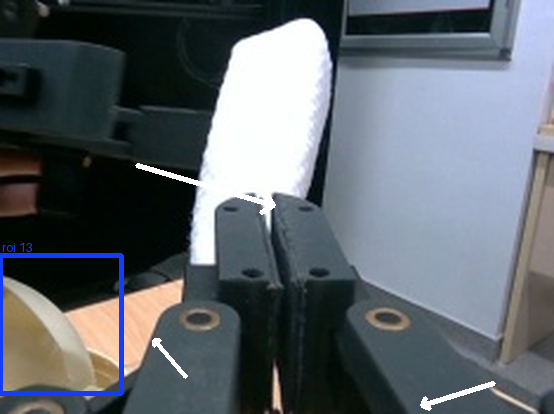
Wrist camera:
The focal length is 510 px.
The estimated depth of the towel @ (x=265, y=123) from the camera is 139 mm.
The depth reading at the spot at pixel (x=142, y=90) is 1527 mm.
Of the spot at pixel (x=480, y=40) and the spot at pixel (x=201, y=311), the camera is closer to the spot at pixel (x=201, y=311).
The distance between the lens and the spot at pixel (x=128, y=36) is 1456 mm.
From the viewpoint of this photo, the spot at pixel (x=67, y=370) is 230 mm away.
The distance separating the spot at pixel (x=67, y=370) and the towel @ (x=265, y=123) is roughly 165 mm.
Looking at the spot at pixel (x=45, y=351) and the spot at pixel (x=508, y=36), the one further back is the spot at pixel (x=508, y=36).
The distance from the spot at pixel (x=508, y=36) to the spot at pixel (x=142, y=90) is 1043 mm.
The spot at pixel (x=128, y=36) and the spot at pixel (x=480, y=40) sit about 1009 mm from each other.
